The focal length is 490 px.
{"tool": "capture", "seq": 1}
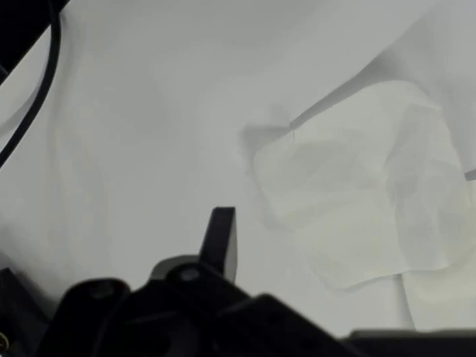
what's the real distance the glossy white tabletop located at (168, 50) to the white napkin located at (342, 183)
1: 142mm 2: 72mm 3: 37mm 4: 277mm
1
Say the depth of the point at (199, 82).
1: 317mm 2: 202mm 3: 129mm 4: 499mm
1
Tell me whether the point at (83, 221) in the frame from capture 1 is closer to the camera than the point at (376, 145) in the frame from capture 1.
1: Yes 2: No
2
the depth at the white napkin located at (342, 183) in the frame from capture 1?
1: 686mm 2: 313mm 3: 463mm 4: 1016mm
2
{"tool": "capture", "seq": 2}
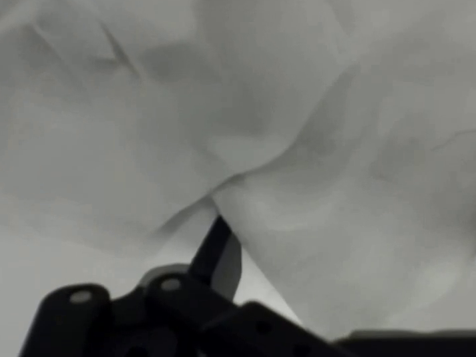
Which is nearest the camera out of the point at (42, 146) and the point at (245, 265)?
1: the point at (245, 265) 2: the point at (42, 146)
2
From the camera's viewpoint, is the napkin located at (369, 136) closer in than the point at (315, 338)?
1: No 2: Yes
1
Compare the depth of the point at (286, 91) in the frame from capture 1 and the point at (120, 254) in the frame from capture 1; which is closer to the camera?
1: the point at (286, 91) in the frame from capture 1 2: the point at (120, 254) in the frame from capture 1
1
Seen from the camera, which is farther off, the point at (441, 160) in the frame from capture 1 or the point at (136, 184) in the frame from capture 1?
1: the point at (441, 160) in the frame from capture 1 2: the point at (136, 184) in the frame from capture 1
2
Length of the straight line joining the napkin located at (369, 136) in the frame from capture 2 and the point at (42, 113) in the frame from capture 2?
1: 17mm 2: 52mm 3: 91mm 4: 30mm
3
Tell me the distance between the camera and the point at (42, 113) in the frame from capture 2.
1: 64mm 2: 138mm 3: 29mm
2
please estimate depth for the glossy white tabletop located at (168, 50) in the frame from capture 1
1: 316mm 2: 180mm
1
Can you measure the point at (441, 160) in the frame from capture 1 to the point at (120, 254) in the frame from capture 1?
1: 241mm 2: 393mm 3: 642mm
1
